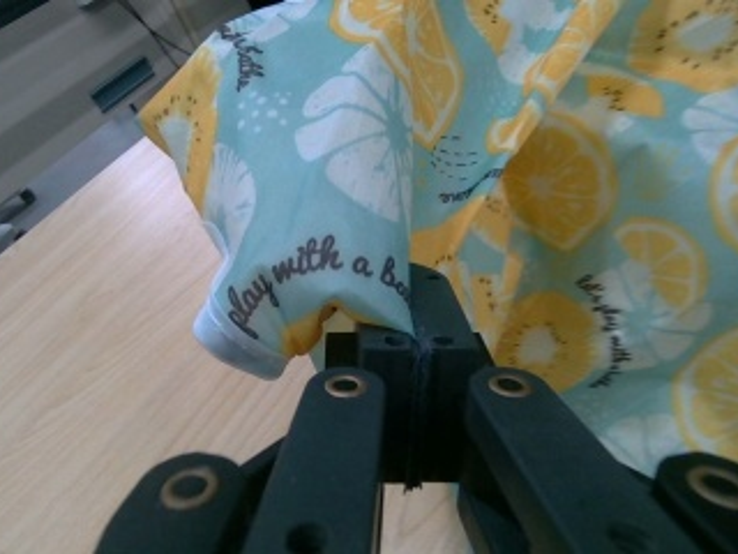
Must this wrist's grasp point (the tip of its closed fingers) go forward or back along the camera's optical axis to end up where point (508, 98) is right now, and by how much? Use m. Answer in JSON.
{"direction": "forward", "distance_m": 0.048}

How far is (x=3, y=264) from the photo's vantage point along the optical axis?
45.0cm

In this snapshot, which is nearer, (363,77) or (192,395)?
(363,77)

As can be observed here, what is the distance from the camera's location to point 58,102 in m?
1.271

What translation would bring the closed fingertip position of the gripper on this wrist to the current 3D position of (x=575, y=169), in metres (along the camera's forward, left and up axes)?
(0.058, -0.065, 0.044)

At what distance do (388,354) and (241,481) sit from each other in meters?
0.033

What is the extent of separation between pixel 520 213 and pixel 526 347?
0.046 m

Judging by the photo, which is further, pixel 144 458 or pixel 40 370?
pixel 40 370

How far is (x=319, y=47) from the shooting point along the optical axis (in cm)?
11.0

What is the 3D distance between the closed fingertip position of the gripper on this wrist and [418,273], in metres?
0.016

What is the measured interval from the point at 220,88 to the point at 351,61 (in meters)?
0.034

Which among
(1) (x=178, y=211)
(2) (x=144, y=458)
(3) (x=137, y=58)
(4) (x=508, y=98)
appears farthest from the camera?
(3) (x=137, y=58)

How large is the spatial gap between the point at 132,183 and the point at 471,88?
422 millimetres

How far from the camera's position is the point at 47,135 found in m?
1.281

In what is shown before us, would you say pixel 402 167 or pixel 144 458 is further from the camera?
pixel 144 458

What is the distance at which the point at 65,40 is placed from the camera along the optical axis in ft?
3.988

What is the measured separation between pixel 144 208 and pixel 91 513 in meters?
0.276

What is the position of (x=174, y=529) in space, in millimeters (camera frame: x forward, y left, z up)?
(50, 20, -26)

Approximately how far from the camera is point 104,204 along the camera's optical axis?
0.471 meters

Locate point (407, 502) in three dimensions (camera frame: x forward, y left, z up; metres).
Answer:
(0.212, -0.016, -0.095)

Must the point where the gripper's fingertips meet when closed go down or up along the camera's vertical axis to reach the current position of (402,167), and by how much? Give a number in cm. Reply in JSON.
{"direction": "up", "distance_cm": 2.9}

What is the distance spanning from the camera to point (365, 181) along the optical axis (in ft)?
0.307

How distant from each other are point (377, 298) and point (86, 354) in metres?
0.315

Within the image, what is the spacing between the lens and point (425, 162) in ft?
0.502

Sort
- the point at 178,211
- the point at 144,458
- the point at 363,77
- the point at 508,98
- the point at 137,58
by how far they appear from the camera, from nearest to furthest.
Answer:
the point at 363,77
the point at 508,98
the point at 144,458
the point at 178,211
the point at 137,58

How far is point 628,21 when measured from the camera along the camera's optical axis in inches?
6.82

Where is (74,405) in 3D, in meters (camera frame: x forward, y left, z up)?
(0.302, 0.184, -0.080)
